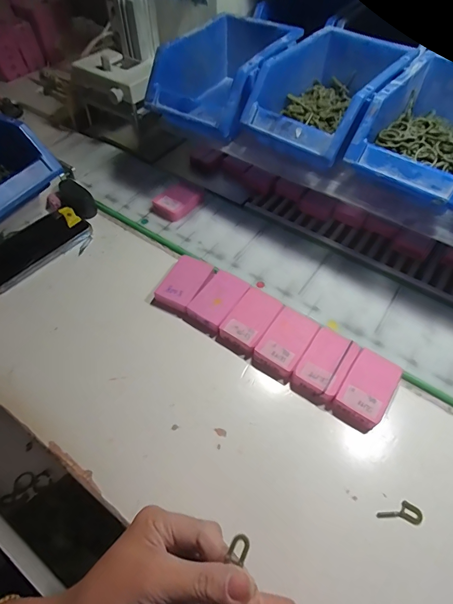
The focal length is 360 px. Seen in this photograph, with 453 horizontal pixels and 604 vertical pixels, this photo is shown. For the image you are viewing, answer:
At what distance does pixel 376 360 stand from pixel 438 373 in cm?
6.7

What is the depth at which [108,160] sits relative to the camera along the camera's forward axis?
58.5 cm

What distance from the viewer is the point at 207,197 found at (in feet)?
1.766

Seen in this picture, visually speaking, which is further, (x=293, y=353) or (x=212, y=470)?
(x=293, y=353)

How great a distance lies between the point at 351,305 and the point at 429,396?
0.406 ft

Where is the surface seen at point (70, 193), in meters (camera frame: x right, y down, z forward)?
(-0.227, -0.158, 0.520)

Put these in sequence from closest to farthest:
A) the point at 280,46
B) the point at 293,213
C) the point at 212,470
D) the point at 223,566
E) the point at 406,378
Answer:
the point at 223,566 → the point at 212,470 → the point at 406,378 → the point at 280,46 → the point at 293,213

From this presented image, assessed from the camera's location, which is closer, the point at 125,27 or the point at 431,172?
the point at 431,172

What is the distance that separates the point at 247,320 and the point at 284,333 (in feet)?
0.142

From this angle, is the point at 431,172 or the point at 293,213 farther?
the point at 293,213

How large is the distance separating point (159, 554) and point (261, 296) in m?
0.265

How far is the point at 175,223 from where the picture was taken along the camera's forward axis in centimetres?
49.7

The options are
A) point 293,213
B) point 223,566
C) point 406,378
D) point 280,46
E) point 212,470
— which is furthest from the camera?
point 293,213

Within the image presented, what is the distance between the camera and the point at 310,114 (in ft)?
1.416

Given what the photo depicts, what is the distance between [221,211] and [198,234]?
0.057 m

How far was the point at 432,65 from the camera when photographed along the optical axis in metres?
0.408

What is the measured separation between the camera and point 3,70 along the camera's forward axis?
75.0 centimetres

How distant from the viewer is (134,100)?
530 millimetres

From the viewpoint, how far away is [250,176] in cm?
55.6

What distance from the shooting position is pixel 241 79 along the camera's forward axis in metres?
0.385

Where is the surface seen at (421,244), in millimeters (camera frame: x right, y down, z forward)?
(255, -75, 467)

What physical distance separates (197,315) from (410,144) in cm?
28.8

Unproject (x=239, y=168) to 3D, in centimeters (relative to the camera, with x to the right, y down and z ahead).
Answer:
(2.1, -21.2, 56.9)
